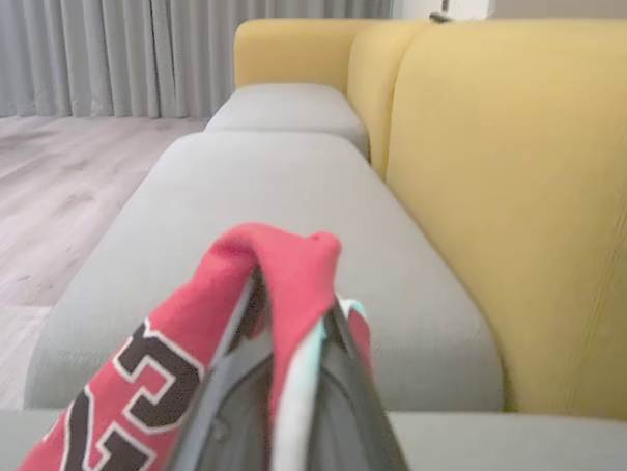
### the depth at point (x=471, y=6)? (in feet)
6

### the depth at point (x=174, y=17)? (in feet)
11

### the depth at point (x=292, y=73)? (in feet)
9

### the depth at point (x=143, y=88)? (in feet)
11

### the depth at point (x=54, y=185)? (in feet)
7

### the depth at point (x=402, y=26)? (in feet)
5

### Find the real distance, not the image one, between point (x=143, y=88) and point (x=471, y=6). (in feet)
8

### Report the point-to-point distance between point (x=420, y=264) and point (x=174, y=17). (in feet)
10

